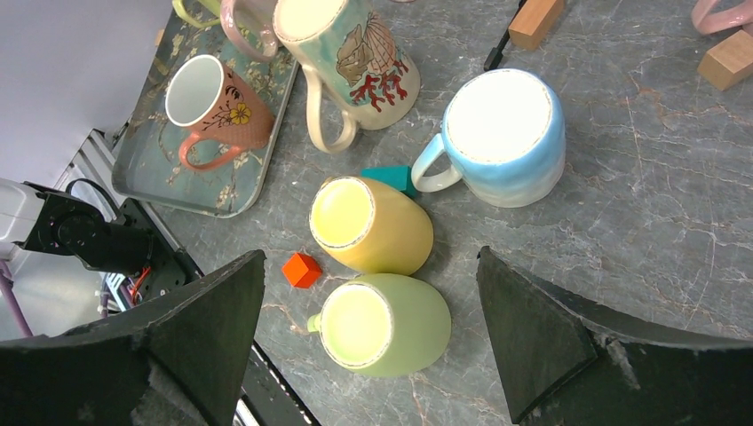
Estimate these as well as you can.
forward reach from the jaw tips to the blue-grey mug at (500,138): 12.3 centimetres
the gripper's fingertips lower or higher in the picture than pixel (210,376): higher
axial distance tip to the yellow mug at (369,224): 8.6 centimetres
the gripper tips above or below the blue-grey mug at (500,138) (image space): below
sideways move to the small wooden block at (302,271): left 7.0 centimetres
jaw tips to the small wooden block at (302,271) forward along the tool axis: 11.6 centimetres
